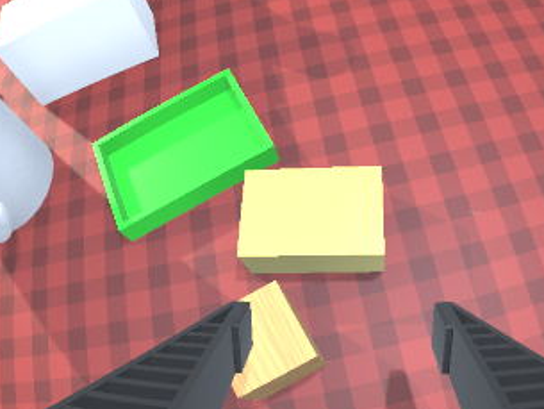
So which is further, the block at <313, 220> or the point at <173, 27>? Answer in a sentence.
It's the point at <173, 27>.
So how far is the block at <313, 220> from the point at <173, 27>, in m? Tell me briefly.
~0.20 meters
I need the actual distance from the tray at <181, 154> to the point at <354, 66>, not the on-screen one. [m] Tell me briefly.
Around 0.12 meters, point to point.
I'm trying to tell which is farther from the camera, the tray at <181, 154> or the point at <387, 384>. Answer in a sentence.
My answer is the tray at <181, 154>.
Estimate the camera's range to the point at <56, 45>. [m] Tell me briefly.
Roughly 0.30 meters.
